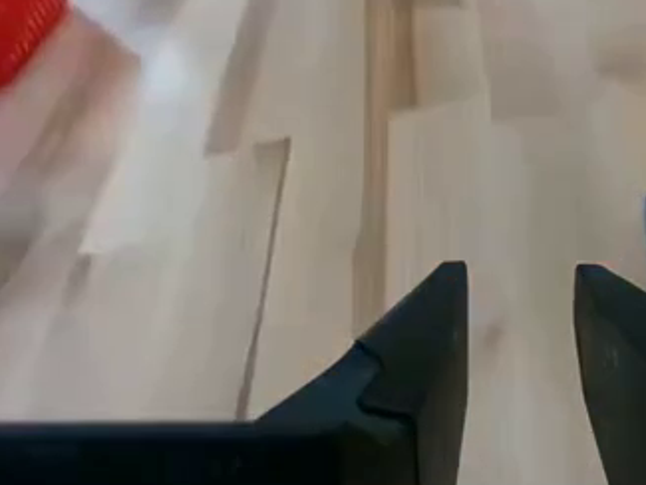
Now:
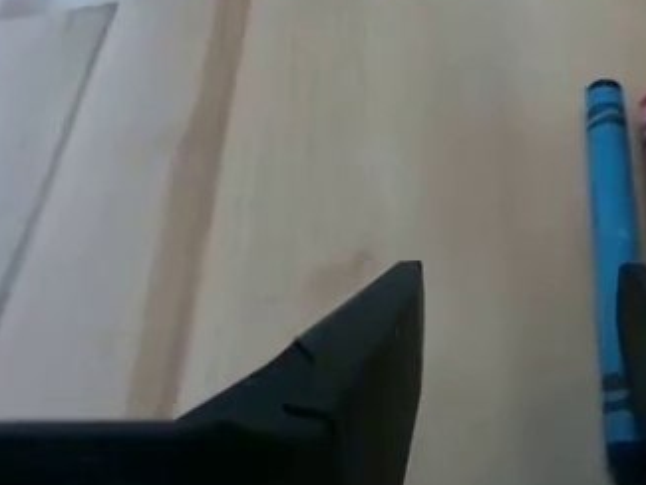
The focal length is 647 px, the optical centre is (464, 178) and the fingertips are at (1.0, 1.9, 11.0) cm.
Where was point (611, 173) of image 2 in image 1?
out of view
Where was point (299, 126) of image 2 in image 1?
[438, 233]
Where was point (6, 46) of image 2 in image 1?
[216, 177]
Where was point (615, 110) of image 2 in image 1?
out of view
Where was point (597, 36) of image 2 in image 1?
out of view
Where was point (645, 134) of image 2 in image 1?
out of view
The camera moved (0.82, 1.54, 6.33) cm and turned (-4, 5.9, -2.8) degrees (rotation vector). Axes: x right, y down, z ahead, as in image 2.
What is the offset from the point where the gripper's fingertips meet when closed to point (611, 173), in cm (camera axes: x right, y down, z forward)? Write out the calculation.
In image 1: out of view, so can't triangulate
Depth ≈ 13.0 cm
Right of the camera = (x - centre x) × depth / focal length = (611 - 464) × 13.0 / 647 = 3.0 cm
Down from the camera = (y - centre y) × depth / focal length = (173 - 178) × 13.0 / 647 = -0.1 cm
From the fingertips = (right, down, depth) - fingertips = (3.0, -0.1, 13.0) - (1.0, 1.9, 11.0) = (2.0, -2.0, 2.0) cm
If I closed now, would that point be between the fingertips? no
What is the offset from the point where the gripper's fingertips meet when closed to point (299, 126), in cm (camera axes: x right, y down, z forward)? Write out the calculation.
In image 1: (438, 233)
Lens distortion: small
With the camera's turn undone = (438, 233) rotated by (4, -5.9, 2.8) degrees = (369, 185)
Parallax in x = 369 - 299 = 70 px
Pixels from centre = 369 - 464 = -95 px
Depth = (focal length × move right - pixels from centre × move ahead) / parallax = (647 × 0.82 - (-95) × 6.33) / 70 = (530.54 - (-601.35)) / 70 = 1131.89 / 70 = 16.2 cm
Right of the camera = (x - centre x) × depth / focal length = (299 - 464) × 16.2 / 647 = -4.1 cm
Down from the camera = (y - centre y) × depth / focal length = (126 - 178) × 16.2 / 647 = -1.3 cm
From the fingertips = (right, down, depth) - fingertips = (-4.1, -1.3, 16.2) - (1.0, 1.9, 11.0) = (-5.1, -3.2, 5.2) cm
If I closed now, would that point be between the fingertips? no
